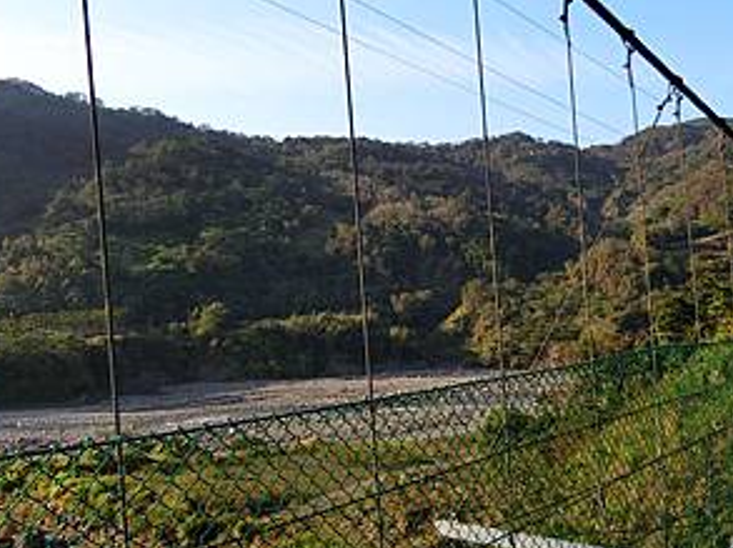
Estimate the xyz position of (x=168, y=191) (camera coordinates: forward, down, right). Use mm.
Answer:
(34620, -2999, -7235)

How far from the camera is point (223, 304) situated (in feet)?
109

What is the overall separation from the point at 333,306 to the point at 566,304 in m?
15.6

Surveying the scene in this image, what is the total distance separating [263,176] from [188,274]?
7.65m

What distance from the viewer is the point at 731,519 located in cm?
442

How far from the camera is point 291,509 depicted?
2652 millimetres

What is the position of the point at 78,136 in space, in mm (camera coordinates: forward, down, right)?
(44826, -6375, -13371)

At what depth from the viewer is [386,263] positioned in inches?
1352

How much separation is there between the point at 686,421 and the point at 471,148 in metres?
52.0

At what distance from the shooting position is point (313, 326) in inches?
1211

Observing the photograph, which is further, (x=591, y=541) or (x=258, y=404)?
(x=258, y=404)

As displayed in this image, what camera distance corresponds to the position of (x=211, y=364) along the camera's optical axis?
30335 millimetres

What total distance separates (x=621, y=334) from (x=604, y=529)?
13.0 metres

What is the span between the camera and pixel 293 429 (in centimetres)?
223

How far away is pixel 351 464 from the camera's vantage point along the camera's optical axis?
2681mm

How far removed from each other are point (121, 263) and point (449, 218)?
42.6 ft

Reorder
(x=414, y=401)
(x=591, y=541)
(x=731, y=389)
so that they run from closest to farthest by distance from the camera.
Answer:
(x=414, y=401)
(x=731, y=389)
(x=591, y=541)

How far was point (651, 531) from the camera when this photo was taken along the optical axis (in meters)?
5.10

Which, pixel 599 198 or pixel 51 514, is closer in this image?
pixel 51 514

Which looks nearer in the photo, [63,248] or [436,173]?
[63,248]

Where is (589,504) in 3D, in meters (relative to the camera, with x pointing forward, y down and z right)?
(5.73, 1.60, 1.54)

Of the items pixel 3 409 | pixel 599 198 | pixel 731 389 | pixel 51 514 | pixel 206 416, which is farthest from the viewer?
pixel 599 198

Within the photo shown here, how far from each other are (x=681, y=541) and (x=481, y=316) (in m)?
21.5
